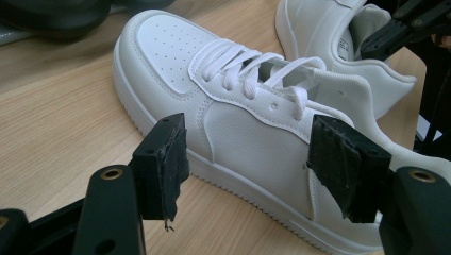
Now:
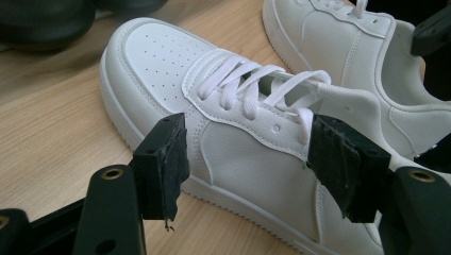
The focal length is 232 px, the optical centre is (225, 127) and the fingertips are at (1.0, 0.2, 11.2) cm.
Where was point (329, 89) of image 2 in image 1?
[324, 75]
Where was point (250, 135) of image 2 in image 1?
[250, 113]
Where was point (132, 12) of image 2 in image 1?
[144, 6]
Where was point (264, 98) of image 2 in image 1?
[263, 81]
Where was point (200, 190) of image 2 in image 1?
[202, 169]
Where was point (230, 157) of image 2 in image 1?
[230, 135]
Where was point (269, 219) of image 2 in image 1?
[267, 197]
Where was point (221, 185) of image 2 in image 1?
[222, 162]
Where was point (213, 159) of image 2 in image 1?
[215, 137]
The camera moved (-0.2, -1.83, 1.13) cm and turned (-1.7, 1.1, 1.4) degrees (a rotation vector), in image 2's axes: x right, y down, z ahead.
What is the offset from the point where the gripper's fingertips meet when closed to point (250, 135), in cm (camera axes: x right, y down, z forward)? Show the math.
In image 1: (250, 113)
Lens distortion: small
Corrected for the turn = (250, 113) rotated by (1.7, -1.1, -1.4) degrees = (245, 106)
Disparity in y = 106 - 135 = -29 px
Pixels from centre = 106 - 127 = -21 px
Depth = (focal length × move down - pixels from centre × move ahead) / disparity = (232 × (-1.83) - (-21) × 1.13) / (-29) = (-424.56 - (-23.73)) / (-29) = -400.83 / (-29) = 13.8 cm
Right of the camera = (x - centre x) × depth / focal length = (250 - 225) × 13.8 / 232 = 1.5 cm
Down from the camera = (y - centre y) × depth / focal length = (135 - 127) × 13.8 / 232 = 0.5 cm
Offset = (right, down, depth) - fingertips = (1.5, 0.5, 13.8) - (1.0, 0.2, 11.2) = (0.5, 0.3, 2.6) cm
Between the fingers? no
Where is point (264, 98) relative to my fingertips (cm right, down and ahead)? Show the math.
In image 1: (263, 81)
Lens distortion: small
Corrected for the turn = (263, 81) rotated by (1.7, -1.1, -1.4) degrees = (257, 73)
Disparity in y = 73 - 98 = -25 px
Pixels from centre = 73 - 127 = -54 px
Depth = (focal length × move down - pixels from centre × move ahead) / disparity = (232 × (-1.83) - (-54) × 1.13) / (-25) = (-424.56 - (-61.02)) / (-25) = -363.54 / (-25) = 14.5 cm
Right of the camera = (x - centre x) × depth / focal length = (264 - 225) × 14.5 / 232 = 2.4 cm
Down from the camera = (y - centre y) × depth / focal length = (98 - 127) × 14.5 / 232 = -1.8 cm
Offset = (right, down, depth) - fingertips = (2.4, -1.8, 14.5) - (1.0, 0.2, 11.2) = (1.4, -2.0, 3.3) cm
Between the fingers? no
